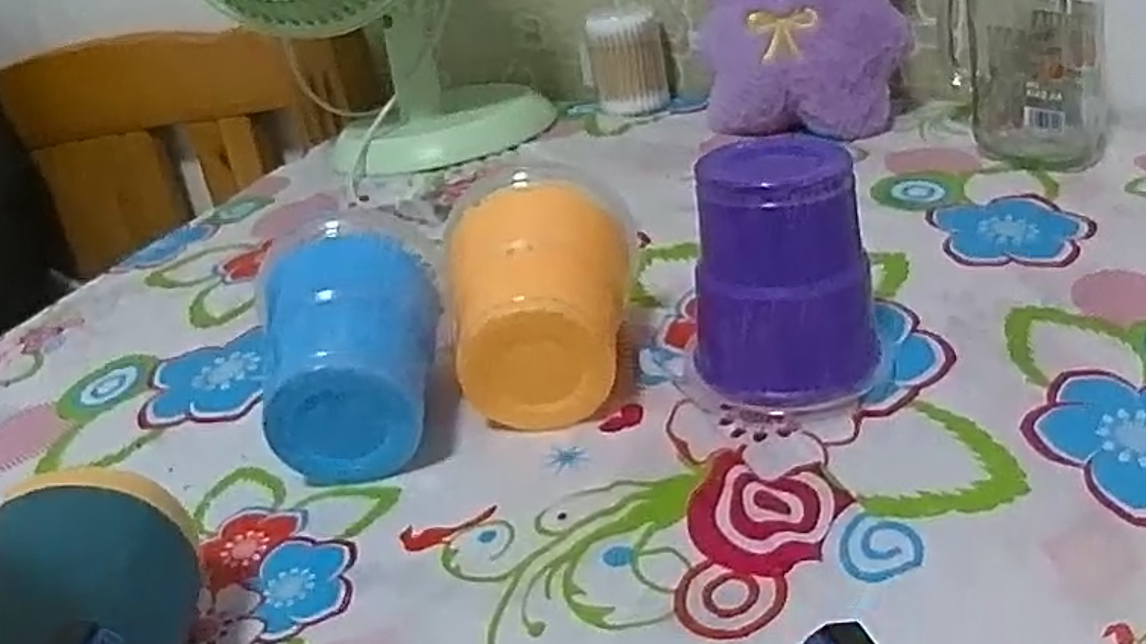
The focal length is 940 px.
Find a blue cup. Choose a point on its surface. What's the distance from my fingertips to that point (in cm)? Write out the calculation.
Where the fingertips would meet: pixel (468, 638), depth ~ 12.9 cm
Blue cup: pixel (353, 304), depth ~ 31.7 cm
Forward = object depth - fingertip depth = 31.7 - 12.9 = 18.8 cm
Right of the fingertips ~ -3.8 cm
Down from the fingertips ~ -6.2 cm
Total distance = sqrt(forward**2 + right**2 + down**2) = sqrt(18.8**2 + (-3.8)**2 + (-6.2)**2) = 20.2 cm
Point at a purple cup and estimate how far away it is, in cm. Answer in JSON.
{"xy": [783, 277], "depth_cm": 28.2}
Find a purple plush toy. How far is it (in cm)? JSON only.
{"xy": [800, 29], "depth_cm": 51.6}
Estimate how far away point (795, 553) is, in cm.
24.3
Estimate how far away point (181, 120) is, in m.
0.94
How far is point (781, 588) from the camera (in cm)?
23.3
